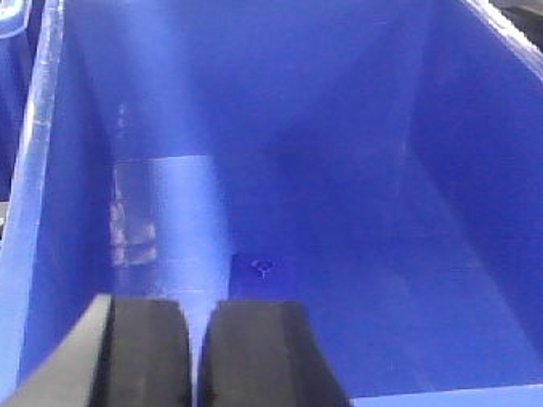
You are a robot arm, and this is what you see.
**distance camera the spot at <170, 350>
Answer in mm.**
Its depth is about 107 mm.

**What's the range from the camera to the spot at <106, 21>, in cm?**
66.5 cm, roughly.

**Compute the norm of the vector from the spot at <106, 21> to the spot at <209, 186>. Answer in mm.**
I get 173 mm.

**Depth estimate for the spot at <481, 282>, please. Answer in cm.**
That's 62.4 cm.

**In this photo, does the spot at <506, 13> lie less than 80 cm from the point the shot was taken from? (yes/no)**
no

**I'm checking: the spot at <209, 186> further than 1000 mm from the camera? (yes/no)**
no

